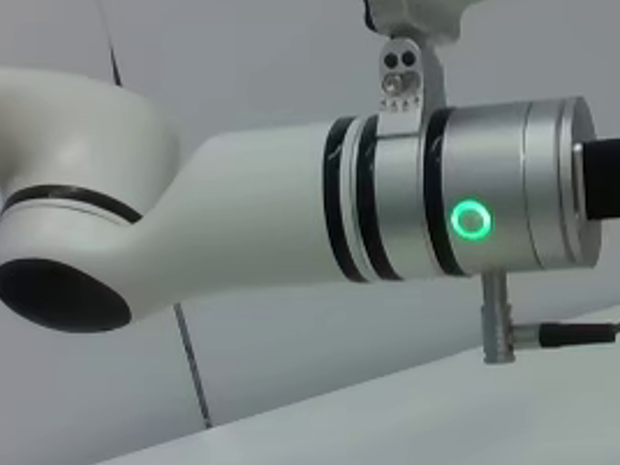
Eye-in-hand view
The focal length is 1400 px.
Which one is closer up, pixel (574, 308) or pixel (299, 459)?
pixel (299, 459)
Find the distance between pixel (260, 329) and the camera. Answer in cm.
86.3 cm
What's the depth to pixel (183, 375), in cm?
85.6 cm
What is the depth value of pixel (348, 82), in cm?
85.3 cm
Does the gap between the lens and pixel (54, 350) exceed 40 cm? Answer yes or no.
yes
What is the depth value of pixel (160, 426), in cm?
85.8 cm
